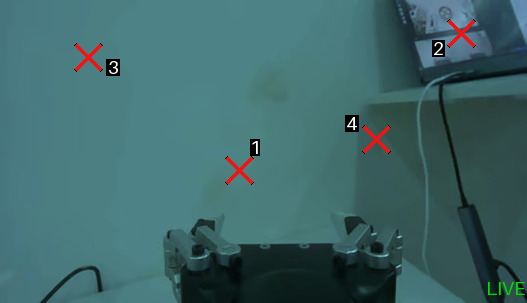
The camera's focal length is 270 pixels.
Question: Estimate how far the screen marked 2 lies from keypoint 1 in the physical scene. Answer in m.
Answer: 0.556

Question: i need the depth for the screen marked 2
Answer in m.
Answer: 0.574

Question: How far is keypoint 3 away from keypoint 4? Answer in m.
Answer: 0.598

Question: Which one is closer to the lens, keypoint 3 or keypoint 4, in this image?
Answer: keypoint 3

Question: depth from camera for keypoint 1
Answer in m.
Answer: 0.552

